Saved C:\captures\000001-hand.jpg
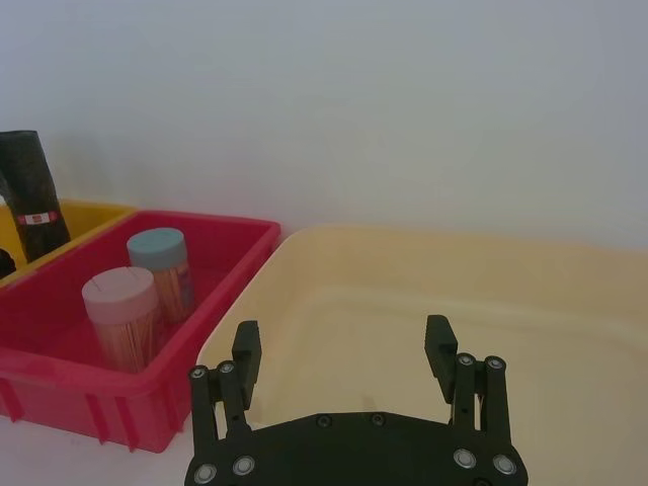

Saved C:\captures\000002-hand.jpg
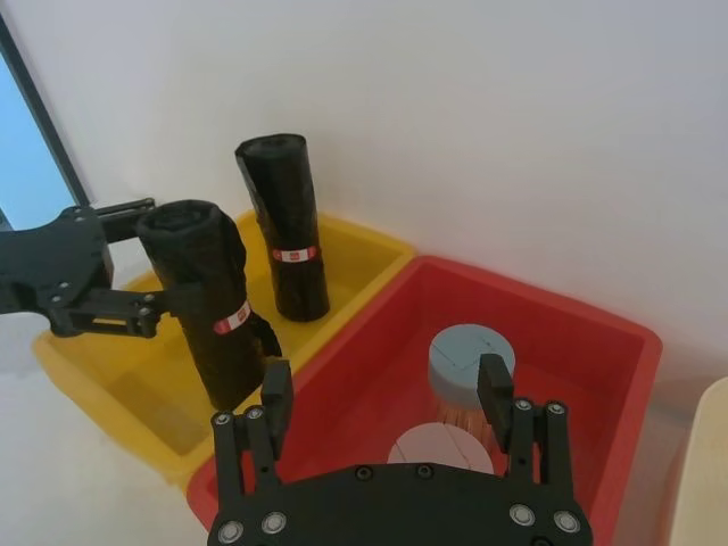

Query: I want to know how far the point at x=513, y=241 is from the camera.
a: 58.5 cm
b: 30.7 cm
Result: b
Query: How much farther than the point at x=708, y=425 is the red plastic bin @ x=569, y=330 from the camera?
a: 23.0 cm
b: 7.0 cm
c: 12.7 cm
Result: b
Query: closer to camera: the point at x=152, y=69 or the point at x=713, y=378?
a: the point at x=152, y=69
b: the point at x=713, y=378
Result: b
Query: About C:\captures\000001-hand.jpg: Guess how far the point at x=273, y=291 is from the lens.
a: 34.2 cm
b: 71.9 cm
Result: a
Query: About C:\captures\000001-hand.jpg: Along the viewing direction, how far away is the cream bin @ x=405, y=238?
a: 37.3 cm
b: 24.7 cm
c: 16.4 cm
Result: a
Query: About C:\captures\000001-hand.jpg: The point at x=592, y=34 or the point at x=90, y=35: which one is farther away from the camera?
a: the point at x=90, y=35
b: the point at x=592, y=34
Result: a
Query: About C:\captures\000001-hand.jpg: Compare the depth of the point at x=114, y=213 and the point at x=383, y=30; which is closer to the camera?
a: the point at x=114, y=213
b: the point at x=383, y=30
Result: b
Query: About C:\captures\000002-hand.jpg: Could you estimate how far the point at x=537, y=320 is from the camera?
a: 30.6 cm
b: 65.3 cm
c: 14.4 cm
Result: a
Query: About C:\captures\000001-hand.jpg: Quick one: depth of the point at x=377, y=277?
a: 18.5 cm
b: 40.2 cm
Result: b
